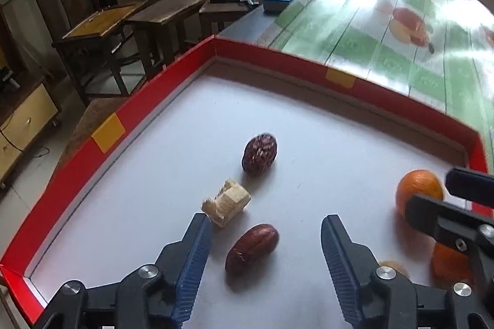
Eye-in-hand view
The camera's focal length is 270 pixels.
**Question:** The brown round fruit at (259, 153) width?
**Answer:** 19 millimeters

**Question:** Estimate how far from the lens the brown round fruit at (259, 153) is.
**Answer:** 164 millimeters

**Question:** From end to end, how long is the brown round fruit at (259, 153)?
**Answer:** 28 millimeters

